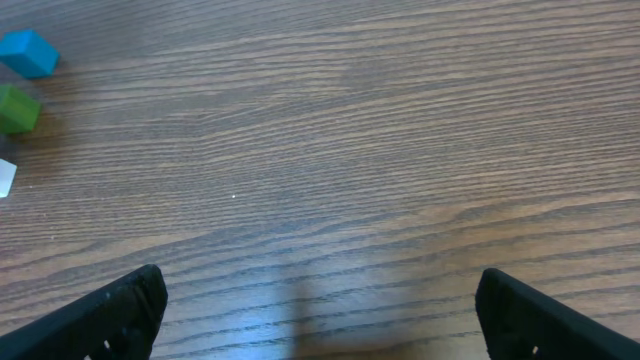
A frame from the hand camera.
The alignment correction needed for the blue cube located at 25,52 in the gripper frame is 9.8 in left and 1.6 in up.
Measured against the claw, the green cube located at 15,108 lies left.
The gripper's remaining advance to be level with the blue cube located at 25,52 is 8.4 in.
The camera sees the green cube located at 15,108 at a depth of 9.9 in.
